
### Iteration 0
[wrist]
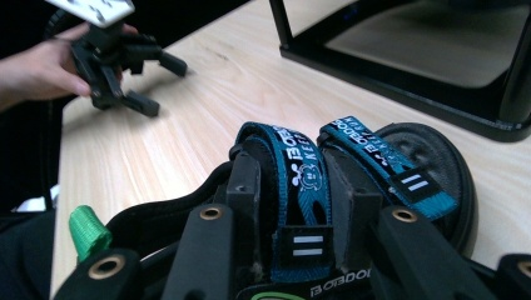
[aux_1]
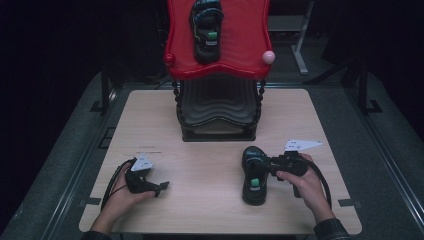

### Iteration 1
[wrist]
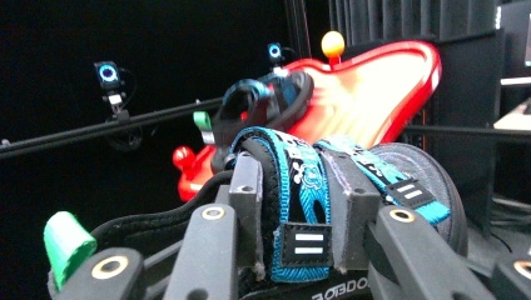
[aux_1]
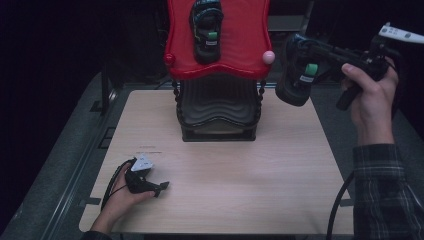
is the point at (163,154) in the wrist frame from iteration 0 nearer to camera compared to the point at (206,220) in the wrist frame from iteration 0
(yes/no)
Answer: no
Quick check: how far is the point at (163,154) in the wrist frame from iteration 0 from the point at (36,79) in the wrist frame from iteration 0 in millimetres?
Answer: about 189 mm
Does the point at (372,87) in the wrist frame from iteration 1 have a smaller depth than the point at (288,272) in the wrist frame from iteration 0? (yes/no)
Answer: no
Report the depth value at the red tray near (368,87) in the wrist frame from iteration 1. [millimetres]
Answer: about 331 mm
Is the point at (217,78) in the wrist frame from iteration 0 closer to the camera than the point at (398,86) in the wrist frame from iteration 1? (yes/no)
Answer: no
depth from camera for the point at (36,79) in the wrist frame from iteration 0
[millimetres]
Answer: about 324 mm
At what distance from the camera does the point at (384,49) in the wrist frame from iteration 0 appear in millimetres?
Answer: about 294 mm
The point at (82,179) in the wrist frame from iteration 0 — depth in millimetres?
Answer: about 311 mm
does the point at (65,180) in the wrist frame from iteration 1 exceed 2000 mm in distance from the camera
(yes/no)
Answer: no
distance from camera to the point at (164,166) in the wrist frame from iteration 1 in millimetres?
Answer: about 1272 mm
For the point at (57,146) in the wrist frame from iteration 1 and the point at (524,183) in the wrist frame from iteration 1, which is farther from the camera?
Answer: the point at (524,183) in the wrist frame from iteration 1
